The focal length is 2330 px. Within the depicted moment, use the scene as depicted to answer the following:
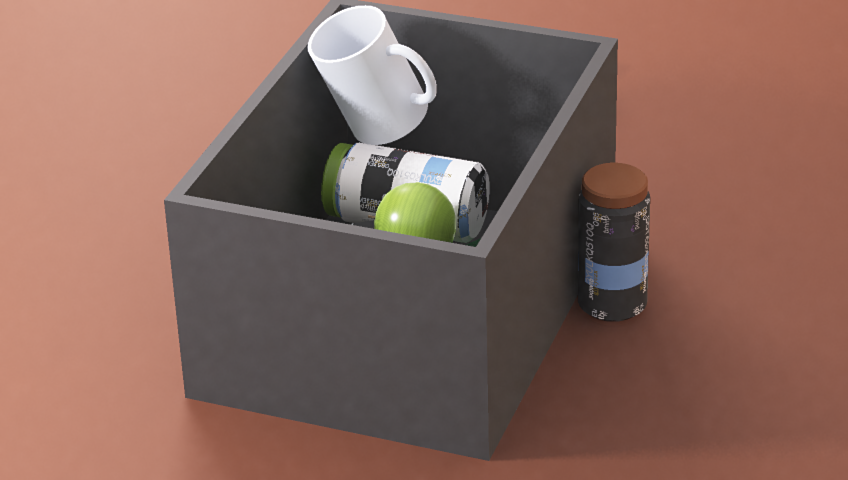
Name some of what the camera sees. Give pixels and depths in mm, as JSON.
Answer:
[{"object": "jar", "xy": [387, 169], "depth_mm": 2277}]

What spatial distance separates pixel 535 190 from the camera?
2.082 meters

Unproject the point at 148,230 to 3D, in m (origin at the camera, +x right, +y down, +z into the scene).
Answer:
(-0.286, -0.010, 2.418)

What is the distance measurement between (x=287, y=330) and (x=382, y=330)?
94 millimetres

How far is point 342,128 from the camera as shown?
7.942 feet

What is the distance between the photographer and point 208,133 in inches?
101.47

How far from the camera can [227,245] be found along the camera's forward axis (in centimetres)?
206.0

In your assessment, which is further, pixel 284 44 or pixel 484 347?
pixel 284 44

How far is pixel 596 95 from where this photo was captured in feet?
7.331

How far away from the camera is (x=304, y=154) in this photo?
2329 mm

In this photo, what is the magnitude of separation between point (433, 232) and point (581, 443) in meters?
0.242

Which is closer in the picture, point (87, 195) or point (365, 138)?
point (365, 138)

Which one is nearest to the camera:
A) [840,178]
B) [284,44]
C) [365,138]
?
[365,138]

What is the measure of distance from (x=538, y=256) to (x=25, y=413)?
0.498 meters

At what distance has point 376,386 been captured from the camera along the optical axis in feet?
6.850

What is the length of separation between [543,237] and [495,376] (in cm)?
15.2

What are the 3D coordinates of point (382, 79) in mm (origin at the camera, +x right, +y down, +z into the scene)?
(-40, -156, 2259)

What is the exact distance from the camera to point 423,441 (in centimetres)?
210.4
